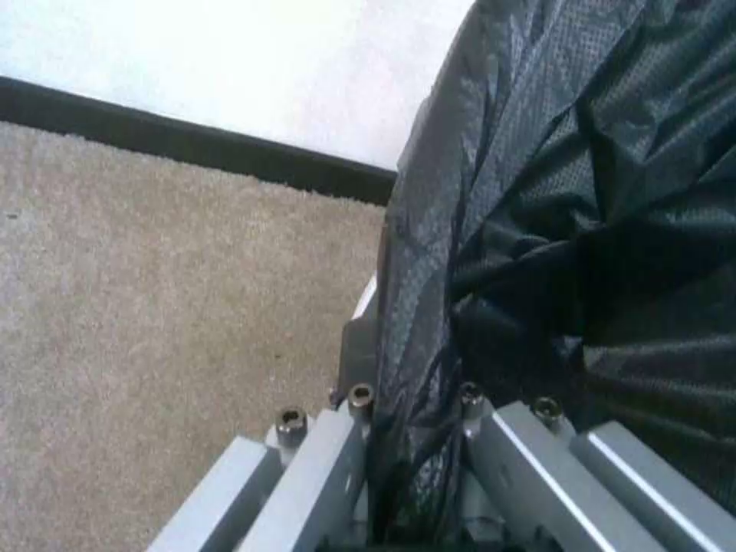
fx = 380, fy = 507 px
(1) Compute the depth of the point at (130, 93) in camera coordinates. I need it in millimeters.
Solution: 452 mm
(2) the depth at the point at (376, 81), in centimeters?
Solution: 44 cm
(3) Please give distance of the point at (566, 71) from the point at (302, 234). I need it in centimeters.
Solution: 43 cm
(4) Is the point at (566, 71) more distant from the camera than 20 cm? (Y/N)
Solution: N
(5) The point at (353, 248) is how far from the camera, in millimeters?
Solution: 539 mm
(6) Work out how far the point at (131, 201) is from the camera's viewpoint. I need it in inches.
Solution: 19 in
